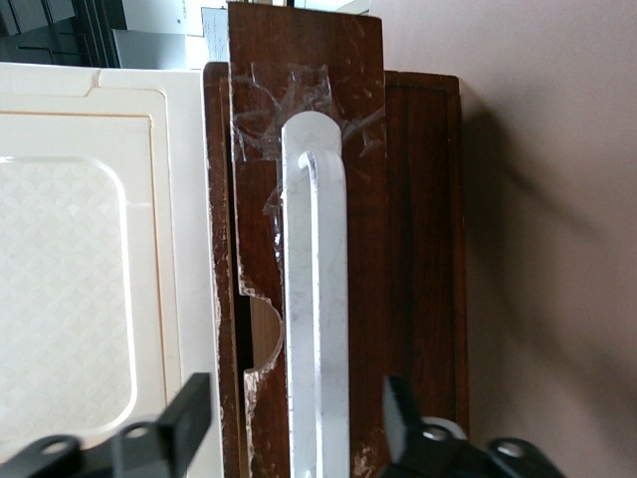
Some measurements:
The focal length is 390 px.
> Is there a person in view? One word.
No
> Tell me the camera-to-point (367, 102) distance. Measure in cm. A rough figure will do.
19
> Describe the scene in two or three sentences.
A dark brown wooden piece of furniture with a pale bar handle and clear tape stands against a plain pinkish-beige wall. A cream panel with a textured surface is on the left. Two black gripper fingers reach in from the bottom edge.
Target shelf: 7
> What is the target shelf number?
The target shelf number is 7.
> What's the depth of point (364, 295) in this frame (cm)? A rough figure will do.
21
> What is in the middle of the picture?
It is a long, pale bar handle mounted on dark brown wood.
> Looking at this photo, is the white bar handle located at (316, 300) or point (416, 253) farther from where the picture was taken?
point (416, 253)
